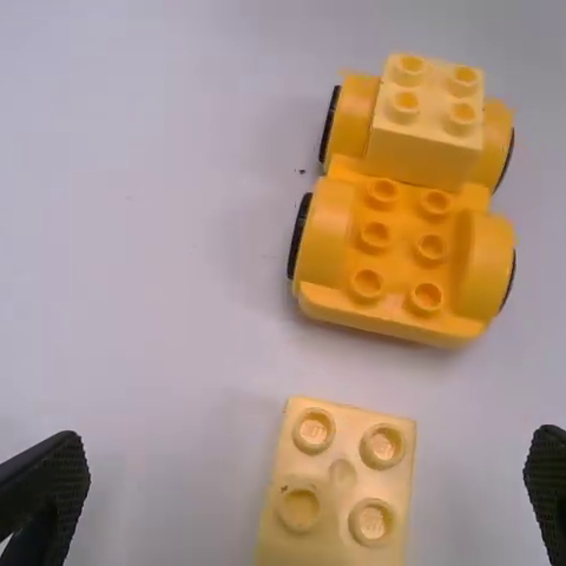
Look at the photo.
From where this photo was taken, how far away is the loose block? Answer in inches.
4.1
What would it take, sideways and vertically, for the arm to point at the loose block? Answer in inches. Count right and down as positive.
+0.3, +0.4
